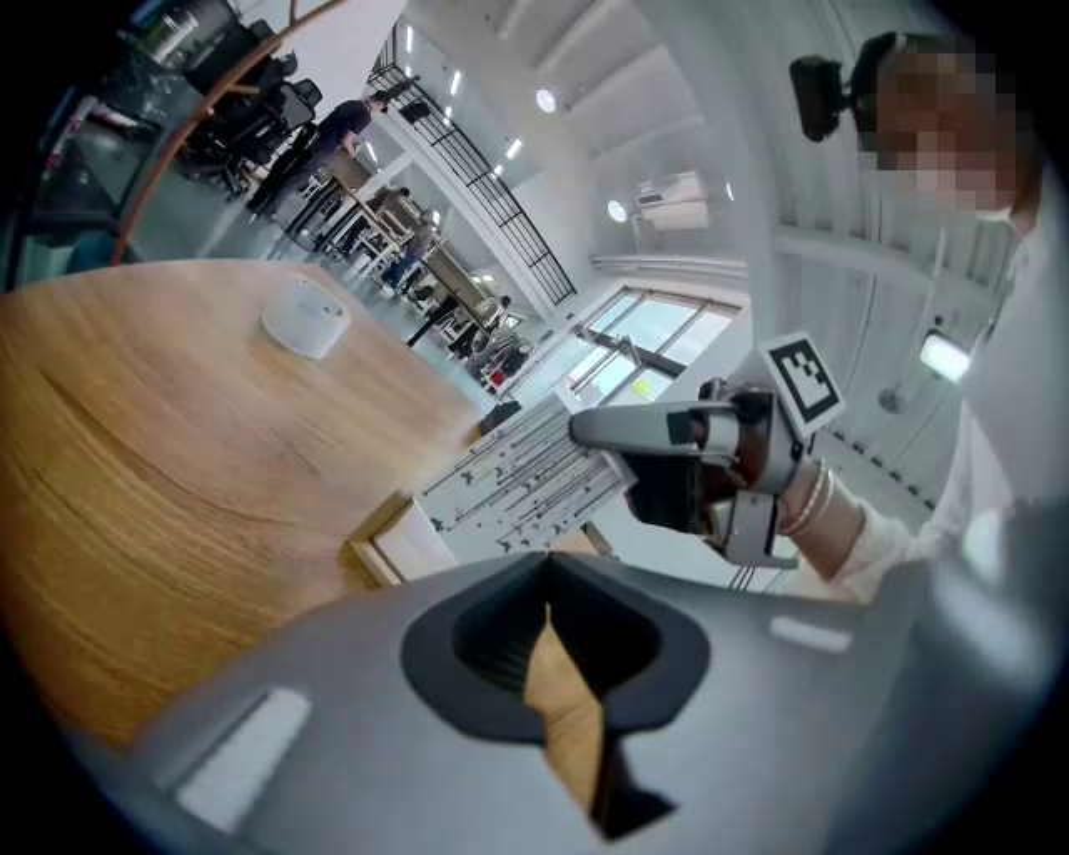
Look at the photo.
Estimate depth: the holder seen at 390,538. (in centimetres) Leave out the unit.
15

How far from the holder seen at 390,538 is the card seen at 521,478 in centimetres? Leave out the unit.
10

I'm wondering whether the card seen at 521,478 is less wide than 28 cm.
Yep

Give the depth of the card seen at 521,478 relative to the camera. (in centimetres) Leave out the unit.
17

